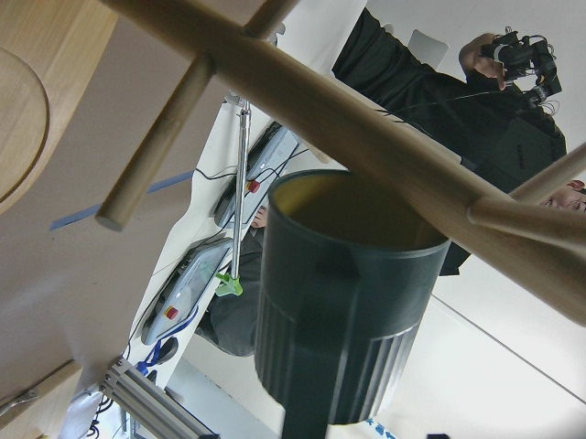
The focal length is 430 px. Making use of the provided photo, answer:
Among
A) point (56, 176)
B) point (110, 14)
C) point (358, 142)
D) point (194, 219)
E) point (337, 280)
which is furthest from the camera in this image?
point (194, 219)

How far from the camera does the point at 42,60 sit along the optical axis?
23.6 cm

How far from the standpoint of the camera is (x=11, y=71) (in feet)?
0.73

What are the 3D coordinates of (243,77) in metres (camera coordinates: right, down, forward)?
(-0.020, -0.058, 0.169)

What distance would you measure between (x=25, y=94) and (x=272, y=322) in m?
0.20

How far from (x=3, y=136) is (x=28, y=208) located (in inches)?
3.13

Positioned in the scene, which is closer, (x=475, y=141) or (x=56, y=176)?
(x=56, y=176)

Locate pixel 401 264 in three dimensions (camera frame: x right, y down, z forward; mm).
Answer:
(36, 14, 140)

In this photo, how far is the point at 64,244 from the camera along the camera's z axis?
375mm

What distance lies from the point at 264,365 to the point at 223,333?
170.5 centimetres

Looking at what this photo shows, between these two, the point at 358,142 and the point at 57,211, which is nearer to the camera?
the point at 358,142

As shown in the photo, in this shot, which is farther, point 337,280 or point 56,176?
point 56,176

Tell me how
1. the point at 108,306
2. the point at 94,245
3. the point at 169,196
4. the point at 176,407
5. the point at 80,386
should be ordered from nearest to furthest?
the point at 94,245 → the point at 169,196 → the point at 108,306 → the point at 80,386 → the point at 176,407

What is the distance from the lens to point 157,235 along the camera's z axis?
1.742ft

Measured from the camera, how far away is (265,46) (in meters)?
0.17

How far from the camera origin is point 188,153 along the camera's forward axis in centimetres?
47.2

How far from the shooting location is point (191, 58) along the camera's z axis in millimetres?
177

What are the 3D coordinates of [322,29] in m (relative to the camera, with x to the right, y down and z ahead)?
(0.060, -0.393, 0.869)

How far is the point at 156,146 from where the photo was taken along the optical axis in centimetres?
14.5

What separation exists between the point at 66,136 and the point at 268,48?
198mm

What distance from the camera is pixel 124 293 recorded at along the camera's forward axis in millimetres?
551

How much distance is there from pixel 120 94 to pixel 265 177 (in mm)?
711

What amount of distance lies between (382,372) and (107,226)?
0.358 feet
